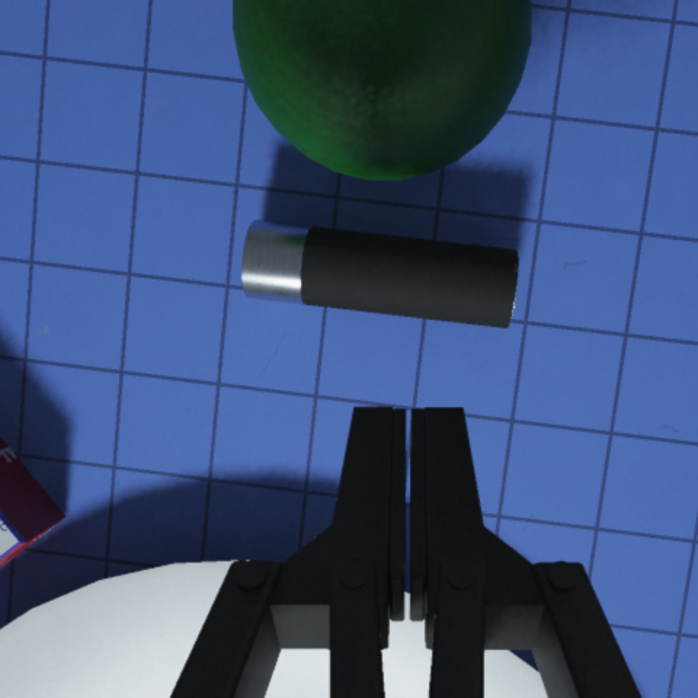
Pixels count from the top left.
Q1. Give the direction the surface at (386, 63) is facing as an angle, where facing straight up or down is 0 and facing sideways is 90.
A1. about 25°

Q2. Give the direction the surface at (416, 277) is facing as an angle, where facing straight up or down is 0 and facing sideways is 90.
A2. about 3°

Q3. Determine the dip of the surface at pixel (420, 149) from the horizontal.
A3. about 64°

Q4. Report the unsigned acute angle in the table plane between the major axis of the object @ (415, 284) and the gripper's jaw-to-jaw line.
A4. about 6°

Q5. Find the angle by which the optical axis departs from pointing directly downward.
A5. about 9°

